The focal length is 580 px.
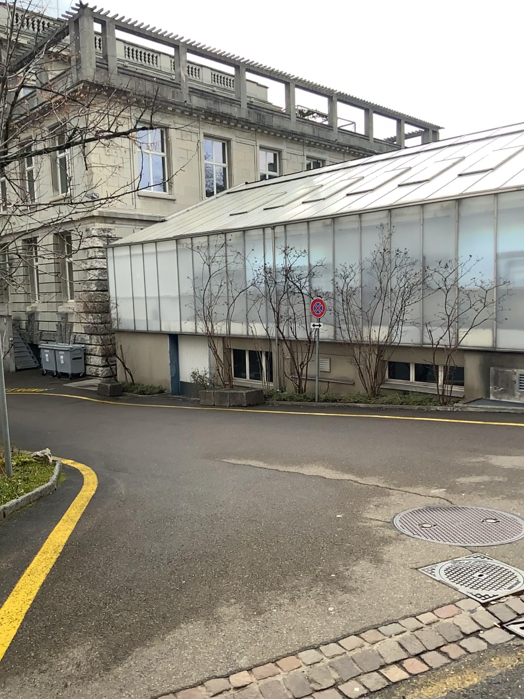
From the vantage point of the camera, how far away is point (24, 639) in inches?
111

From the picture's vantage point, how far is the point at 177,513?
4.70m

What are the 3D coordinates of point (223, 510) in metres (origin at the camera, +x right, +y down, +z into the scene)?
(-0.30, 1.38, 4.75)

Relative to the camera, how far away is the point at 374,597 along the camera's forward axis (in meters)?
3.12

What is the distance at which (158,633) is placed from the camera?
9.22ft

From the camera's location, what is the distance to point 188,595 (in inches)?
126

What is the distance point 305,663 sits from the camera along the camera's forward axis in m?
2.55

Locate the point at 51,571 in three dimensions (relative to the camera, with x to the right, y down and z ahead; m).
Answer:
(-1.30, 1.42, 3.61)

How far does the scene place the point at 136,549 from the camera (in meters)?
3.93

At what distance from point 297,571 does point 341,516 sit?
1.06 metres

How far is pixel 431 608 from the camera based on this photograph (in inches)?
118

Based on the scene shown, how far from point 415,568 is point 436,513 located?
3.50ft

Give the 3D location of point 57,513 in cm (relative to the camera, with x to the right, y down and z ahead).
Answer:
(-166, 140, 474)

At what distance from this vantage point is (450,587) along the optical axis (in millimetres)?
3193
